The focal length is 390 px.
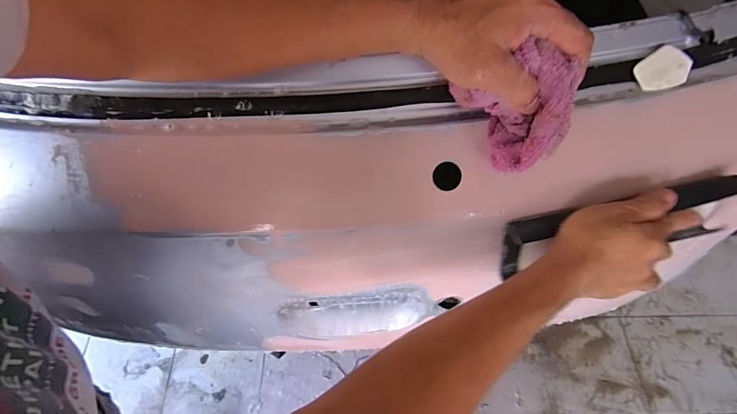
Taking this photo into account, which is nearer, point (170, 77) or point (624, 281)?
point (170, 77)

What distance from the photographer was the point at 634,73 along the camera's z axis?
36.1 cm

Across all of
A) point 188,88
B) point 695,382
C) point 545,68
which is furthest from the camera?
point 695,382

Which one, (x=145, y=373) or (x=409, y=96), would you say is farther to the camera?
(x=145, y=373)

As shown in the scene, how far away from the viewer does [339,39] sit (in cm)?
29.8

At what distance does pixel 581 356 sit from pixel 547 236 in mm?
1124

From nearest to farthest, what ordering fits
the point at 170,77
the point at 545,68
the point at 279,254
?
the point at 545,68 < the point at 170,77 < the point at 279,254

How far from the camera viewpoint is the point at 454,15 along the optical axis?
28.4 centimetres

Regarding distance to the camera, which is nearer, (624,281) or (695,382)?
(624,281)

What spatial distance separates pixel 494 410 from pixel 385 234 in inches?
41.70

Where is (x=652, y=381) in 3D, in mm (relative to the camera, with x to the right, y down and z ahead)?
(885, 543, 1201)

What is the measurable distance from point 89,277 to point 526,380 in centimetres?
121.9

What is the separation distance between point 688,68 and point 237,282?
48.9cm

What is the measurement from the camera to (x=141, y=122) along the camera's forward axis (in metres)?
0.351

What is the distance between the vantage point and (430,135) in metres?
0.345

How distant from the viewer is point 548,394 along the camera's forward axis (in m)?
1.187

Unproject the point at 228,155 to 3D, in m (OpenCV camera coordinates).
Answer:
(-0.126, -0.047, 0.348)

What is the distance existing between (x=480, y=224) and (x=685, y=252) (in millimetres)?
295

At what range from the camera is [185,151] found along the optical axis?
34.6 centimetres

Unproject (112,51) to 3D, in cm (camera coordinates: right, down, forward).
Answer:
(-18.6, -11.3, 28.0)

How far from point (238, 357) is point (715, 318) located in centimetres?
159.5

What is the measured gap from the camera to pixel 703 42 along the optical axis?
0.369 m

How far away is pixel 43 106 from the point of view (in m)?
0.351
